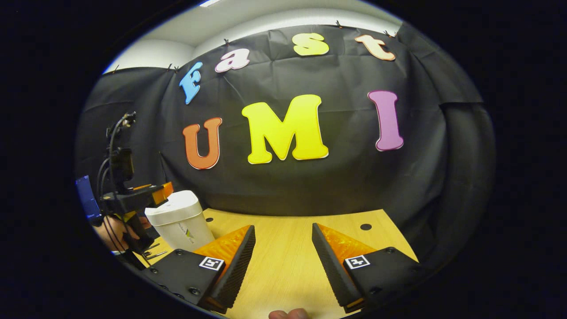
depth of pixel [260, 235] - 57 centimeters.
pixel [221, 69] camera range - 61 centimeters.
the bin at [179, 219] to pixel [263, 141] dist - 50 centimeters.
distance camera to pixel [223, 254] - 8 centimeters.
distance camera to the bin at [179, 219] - 32 centimeters.
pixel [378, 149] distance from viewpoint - 53 centimeters.
